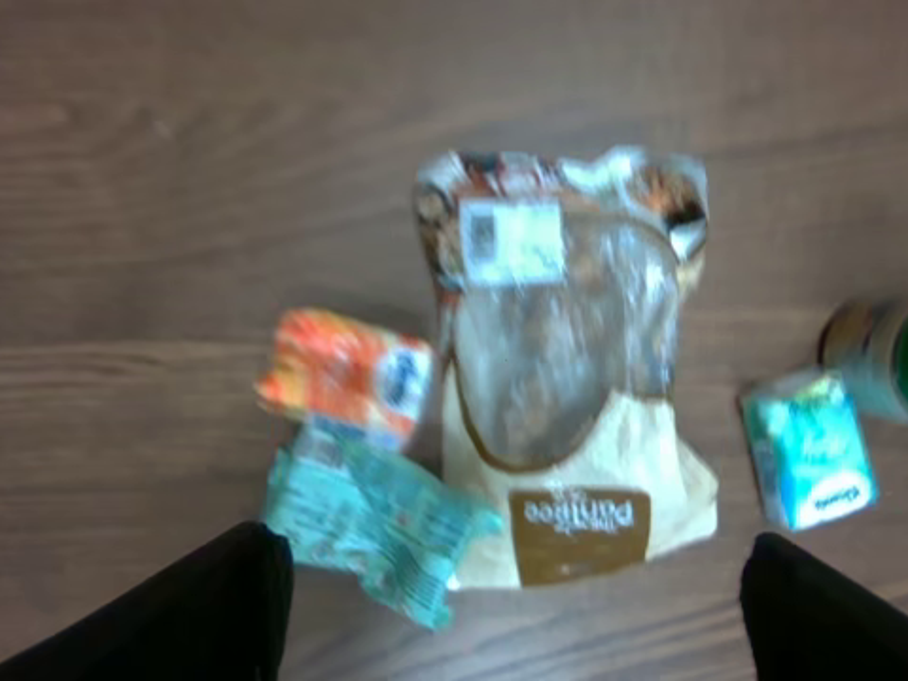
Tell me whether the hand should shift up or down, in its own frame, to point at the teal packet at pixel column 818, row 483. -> Down.
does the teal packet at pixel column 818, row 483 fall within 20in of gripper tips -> Yes.
